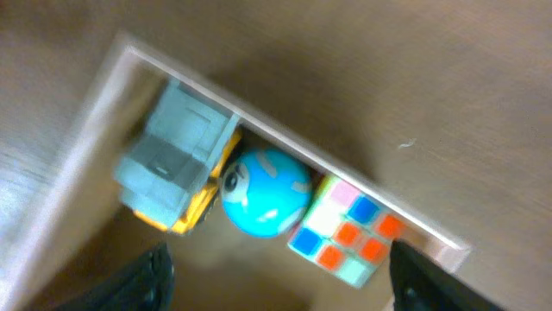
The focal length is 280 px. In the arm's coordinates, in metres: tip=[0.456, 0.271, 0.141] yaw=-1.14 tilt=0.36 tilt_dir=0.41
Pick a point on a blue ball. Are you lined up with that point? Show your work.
Blue ball: pixel (267, 189)
Where the gripper would land: (273, 202)
Offset right in the image ~ -0.003 m
Offset up in the image ~ 0.008 m
Image right, in the arm's axes = (cos(yaw), sin(yaw)) = (cos(-1.14), sin(-1.14)) = (0.418, -0.909)
Image up, in the arm's axes = (-sin(yaw), cos(yaw)) = (0.909, 0.418)
Move = offset right * image right + offset up * image up = -0.003 * (0.418, -0.909) + 0.008 * (0.909, 0.418) = (0.006, 0.006) m
Goal = tip + move = (0.456, 0.271) + (0.006, 0.006) = (0.462, 0.277) m
Length of the move = sqrt(0.006**2 + 0.006**2) = 0.008 m
Lined up (within 0.02 m)? 0.008 < 0.02, so yes
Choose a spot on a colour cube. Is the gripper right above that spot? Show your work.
Colour cube: pixel (348, 230)
Where the gripper would land: (273, 202)
Offset right in the image ~ 0.048 m
Offset up in the image ~ -0.020 m
Image right, in the arm's axes = (cos(yaw), sin(yaw)) = (cos(-1.14), sin(-1.14)) = (0.418, -0.909)
Image up, in the arm's axes = (-sin(yaw), cos(yaw)) = (0.909, 0.418)
Move = offset right * image right + offset up * image up = 0.048 * (0.418, -0.909) + (-0.020) * (0.909, 0.418) = (0.002, -0.052) m
Goal = tip + move = (0.456, 0.271) + (0.002, -0.052) = (0.458, 0.219) m
Length of the move = sqrt(0.002**2 + (-0.052)**2) = 0.052 m
Lined up (within 0.02 m)? 0.052 >= 0.02, so no
